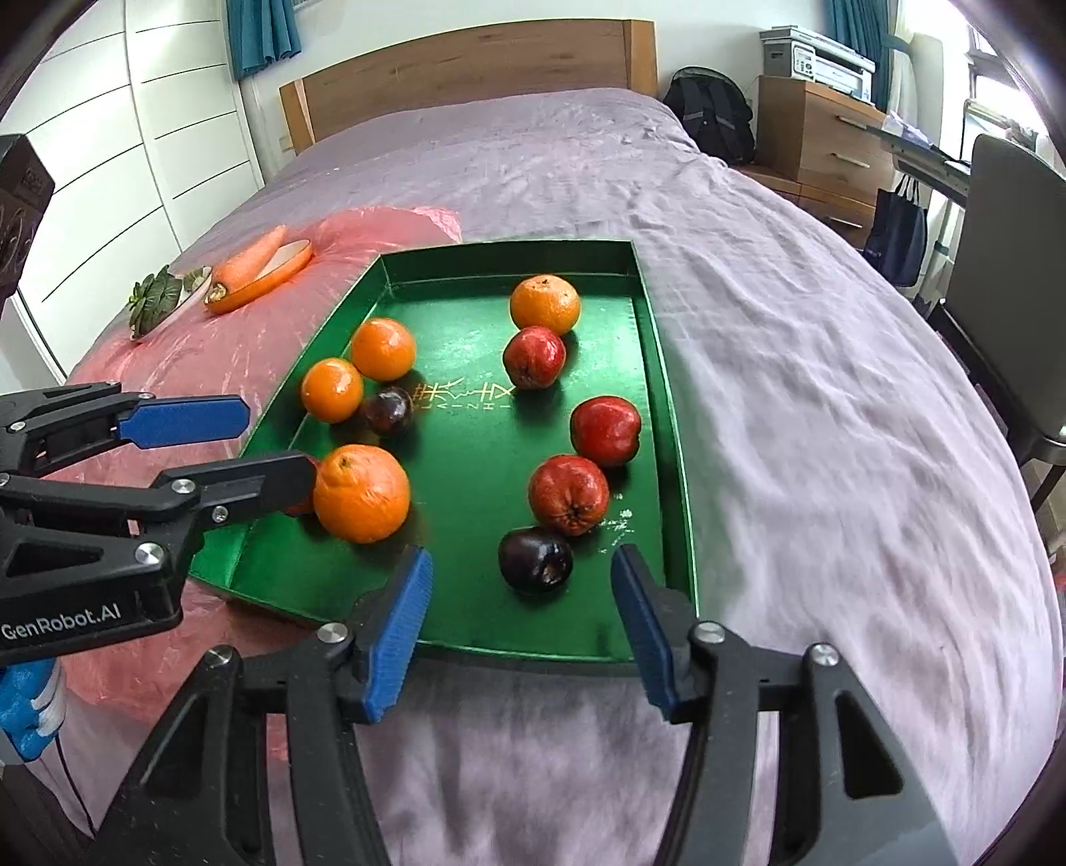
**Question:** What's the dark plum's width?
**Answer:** 2.7 cm

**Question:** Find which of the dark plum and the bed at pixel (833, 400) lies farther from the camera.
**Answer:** the bed

